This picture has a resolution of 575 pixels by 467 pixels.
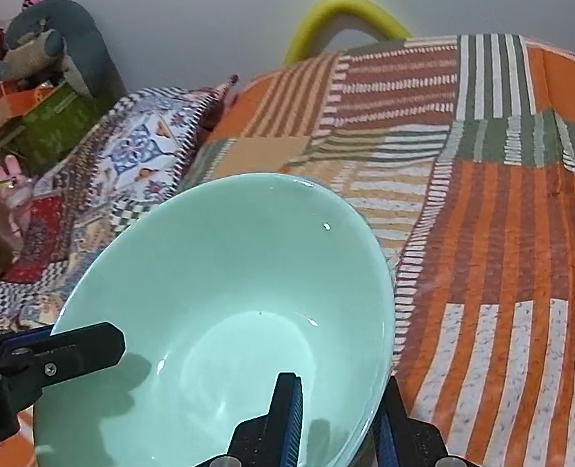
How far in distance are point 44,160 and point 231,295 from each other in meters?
1.46

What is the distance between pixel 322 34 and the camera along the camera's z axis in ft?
4.33

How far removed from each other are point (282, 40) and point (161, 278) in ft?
4.55

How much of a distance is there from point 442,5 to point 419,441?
143.2 centimetres

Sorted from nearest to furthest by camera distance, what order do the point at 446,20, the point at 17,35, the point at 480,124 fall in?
1. the point at 480,124
2. the point at 446,20
3. the point at 17,35

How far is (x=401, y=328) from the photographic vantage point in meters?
0.27

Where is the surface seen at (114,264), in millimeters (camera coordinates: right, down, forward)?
(-78, 12, 177)

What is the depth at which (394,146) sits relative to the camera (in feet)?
1.56

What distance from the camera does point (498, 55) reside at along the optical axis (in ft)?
1.72

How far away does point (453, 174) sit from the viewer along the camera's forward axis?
14.91 inches

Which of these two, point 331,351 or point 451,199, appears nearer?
point 331,351

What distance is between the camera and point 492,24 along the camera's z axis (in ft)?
3.80

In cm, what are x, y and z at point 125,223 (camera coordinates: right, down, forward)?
(-25.7, -2.1, 62.9)

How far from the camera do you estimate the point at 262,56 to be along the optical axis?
4.693 feet

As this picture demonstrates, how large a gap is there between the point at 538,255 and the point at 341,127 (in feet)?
1.19

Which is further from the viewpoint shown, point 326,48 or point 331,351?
point 326,48

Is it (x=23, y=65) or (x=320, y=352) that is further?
(x=23, y=65)

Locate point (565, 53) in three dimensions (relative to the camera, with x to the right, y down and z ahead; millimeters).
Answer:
(415, -299, 501)

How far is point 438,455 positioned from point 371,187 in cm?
34.7

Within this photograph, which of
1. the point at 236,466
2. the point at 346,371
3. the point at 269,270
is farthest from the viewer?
the point at 269,270

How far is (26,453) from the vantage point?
13.14 inches

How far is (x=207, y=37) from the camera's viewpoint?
1.40 metres

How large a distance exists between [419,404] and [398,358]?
44mm
